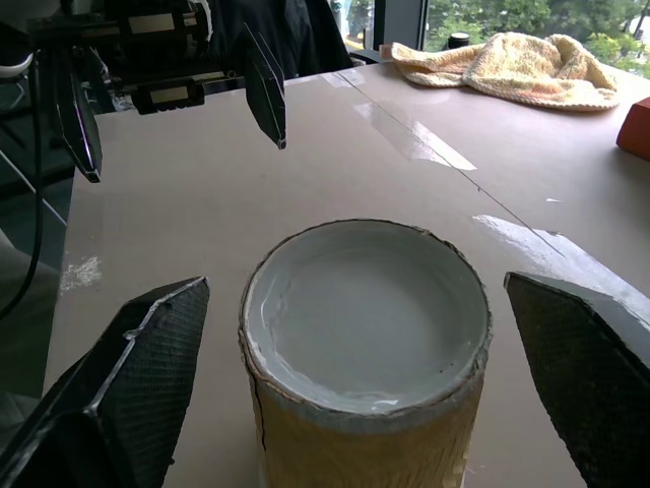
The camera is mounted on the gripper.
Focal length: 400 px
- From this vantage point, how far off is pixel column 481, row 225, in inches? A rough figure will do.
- 14 in.
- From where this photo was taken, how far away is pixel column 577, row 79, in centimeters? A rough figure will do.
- 54 cm.
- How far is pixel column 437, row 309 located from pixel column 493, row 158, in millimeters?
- 398 mm.
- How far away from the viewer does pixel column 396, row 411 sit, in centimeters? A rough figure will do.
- 7 cm.
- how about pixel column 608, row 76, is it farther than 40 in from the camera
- No.
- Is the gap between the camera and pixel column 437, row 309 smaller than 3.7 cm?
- No.
